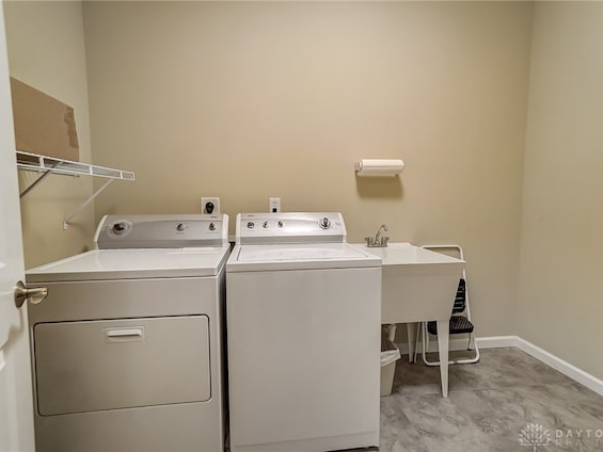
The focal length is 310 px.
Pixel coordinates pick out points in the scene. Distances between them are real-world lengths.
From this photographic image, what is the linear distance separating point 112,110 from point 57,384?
1.52 metres

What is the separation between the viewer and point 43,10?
1.46 m

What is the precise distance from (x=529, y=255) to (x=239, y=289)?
214 centimetres

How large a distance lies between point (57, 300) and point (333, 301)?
105 cm

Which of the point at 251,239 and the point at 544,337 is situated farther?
the point at 544,337

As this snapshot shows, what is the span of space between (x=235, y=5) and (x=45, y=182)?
1489 mm

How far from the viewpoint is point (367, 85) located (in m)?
2.08

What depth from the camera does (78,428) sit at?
1.18m

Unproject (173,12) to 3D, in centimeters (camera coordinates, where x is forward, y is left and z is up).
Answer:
(188, 78, 131)

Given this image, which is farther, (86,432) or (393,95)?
(393,95)

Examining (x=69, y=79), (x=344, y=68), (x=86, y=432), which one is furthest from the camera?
(x=344, y=68)

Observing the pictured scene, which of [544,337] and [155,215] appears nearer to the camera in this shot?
[155,215]

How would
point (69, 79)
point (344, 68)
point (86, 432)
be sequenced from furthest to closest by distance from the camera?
point (344, 68) → point (69, 79) → point (86, 432)

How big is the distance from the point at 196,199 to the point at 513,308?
244 centimetres

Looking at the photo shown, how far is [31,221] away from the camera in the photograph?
1339 mm

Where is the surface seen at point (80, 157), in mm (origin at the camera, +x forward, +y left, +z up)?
(1759, 1271, 395)

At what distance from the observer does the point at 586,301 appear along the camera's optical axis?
1.88 meters

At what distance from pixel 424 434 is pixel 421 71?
7.09 feet

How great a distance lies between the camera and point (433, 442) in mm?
1475

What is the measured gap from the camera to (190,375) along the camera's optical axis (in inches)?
47.8

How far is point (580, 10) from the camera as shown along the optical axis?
1866mm

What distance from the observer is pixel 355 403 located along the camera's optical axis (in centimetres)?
137

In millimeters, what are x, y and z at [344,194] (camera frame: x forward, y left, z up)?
(2125, -290, 215)
